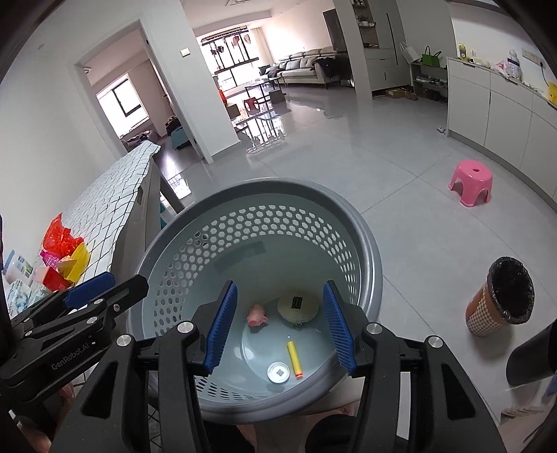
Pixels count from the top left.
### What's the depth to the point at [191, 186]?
6.6 feet.

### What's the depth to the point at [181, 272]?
0.9 feet.

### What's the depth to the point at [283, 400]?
0.3 feet.

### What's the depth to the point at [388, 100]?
7.9 feet.

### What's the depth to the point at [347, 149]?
5.5 feet.

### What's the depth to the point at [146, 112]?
13.7 feet.

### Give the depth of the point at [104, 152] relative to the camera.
5.1 feet.

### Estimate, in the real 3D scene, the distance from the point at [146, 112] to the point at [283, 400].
21.0 feet.

